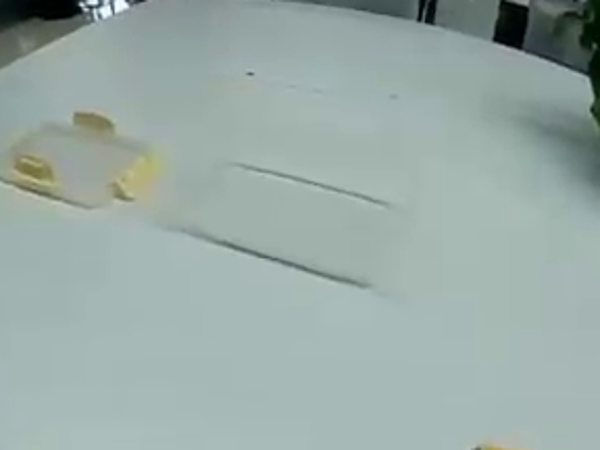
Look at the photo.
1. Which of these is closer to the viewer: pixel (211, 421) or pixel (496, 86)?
pixel (211, 421)
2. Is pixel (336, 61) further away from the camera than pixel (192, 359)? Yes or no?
yes
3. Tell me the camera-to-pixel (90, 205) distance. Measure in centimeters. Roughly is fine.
36
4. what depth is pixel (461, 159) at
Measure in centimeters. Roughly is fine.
48
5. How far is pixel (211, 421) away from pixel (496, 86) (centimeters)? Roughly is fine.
72
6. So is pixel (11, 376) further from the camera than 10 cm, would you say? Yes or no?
yes
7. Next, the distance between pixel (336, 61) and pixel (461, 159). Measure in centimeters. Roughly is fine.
31
